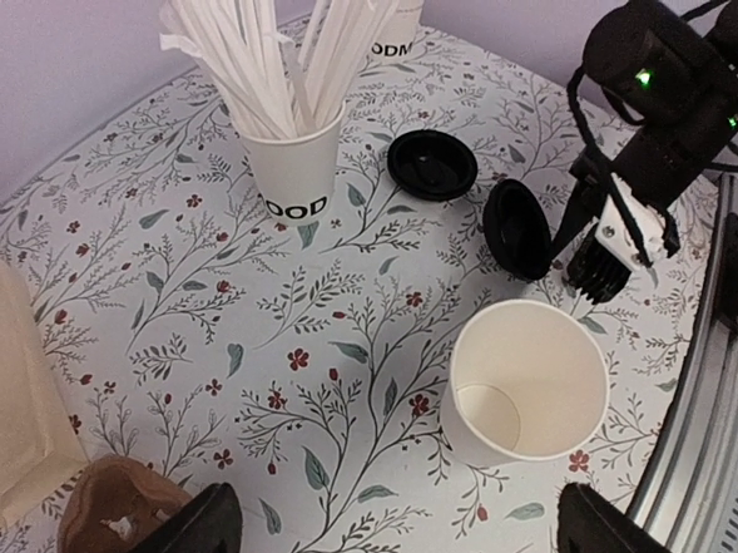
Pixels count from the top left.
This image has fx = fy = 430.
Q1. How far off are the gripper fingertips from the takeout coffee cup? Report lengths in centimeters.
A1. 21

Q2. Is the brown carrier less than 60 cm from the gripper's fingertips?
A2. yes

